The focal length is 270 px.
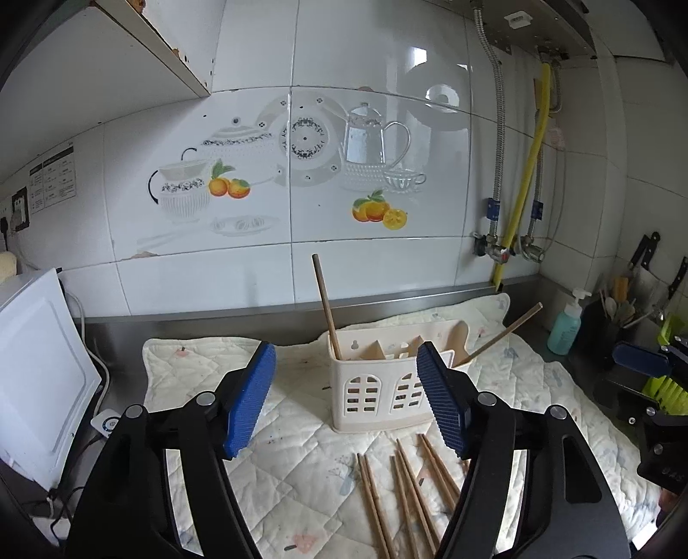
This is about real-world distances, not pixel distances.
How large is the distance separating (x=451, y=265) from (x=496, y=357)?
21.7 centimetres

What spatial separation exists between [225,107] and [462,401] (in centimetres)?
43.0

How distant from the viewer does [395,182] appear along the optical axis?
0.42 metres

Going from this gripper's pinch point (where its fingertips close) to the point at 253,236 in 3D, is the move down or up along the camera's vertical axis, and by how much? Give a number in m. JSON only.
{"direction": "up", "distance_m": 0.099}

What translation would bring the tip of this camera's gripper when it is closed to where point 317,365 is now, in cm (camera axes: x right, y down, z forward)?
(-5.2, 12.4, 33.2)

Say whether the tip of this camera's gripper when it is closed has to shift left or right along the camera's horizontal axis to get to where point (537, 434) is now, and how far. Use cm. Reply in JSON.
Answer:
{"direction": "right", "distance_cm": 6.2}

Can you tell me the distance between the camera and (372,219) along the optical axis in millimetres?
434

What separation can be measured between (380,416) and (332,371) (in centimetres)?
10.6

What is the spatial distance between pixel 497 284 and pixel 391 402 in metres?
0.40

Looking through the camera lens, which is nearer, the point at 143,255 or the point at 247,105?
the point at 247,105

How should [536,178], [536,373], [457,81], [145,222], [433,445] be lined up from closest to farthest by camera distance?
[433,445], [145,222], [457,81], [536,373], [536,178]

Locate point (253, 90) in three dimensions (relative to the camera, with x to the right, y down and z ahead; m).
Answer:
(-0.139, -0.278, 0.303)

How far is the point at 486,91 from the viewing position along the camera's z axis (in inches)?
15.05

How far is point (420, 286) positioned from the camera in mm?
515

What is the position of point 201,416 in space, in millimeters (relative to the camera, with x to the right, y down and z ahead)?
(-45, 43, 65)

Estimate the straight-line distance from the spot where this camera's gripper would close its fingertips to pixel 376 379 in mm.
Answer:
184

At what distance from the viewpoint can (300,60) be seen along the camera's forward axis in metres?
0.30

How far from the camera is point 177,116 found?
284 mm

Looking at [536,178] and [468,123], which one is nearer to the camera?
[468,123]

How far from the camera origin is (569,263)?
19.82 inches

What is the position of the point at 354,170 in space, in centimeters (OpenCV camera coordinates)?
(1.2, -16.9, 39.4)

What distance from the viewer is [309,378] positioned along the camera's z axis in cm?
43.4

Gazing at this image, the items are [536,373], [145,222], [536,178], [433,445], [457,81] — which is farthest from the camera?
[536,178]

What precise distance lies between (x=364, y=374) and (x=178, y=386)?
340mm

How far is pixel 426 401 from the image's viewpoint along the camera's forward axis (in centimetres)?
32.7

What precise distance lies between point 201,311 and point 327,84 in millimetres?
430

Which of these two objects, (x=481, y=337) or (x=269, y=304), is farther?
(x=481, y=337)
